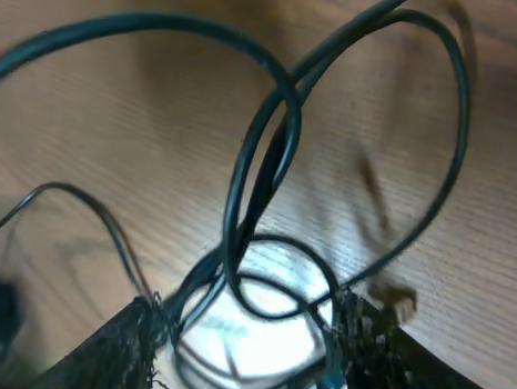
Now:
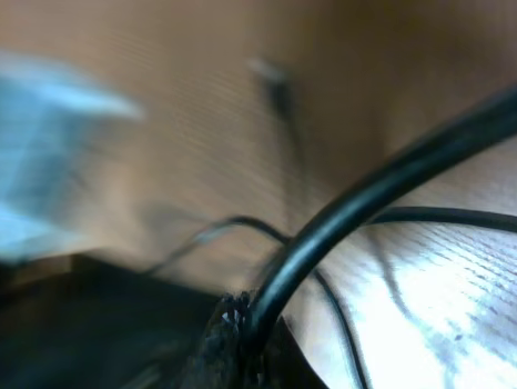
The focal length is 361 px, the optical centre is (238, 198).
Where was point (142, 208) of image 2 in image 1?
out of view
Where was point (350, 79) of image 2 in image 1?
[166, 91]
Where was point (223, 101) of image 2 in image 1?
[71, 102]
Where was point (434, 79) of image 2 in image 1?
[216, 95]
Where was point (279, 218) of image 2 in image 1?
[115, 199]
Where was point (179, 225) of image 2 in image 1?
[26, 213]
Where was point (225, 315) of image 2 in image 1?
on the gripper
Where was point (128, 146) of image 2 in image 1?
out of view
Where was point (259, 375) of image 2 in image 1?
on the gripper
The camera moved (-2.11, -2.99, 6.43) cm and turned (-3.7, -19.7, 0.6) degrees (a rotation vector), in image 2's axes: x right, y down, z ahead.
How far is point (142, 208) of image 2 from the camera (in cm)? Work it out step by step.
Same point in image 1: out of view, so can't triangulate
Estimated depth ≈ 34.0 cm
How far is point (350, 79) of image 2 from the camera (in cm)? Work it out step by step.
Same point in image 1: (166, 91)
Lens distortion: small
Without the rotation = (166, 91) rotated by (3.7, 19.7, -0.6) degrees = (290, 66)
Parallax in x = 290 - 350 = -60 px
Pixels from centre = 290 - 238 = 52 px
Depth = (focal length × move right - pixels from centre × move ahead) / parallax = (361 × (-2.11) - 52 × 6.43) / (-60) = (-761.71 - 334.36) / (-60) = -1096.07 / (-60) = 18.3 cm
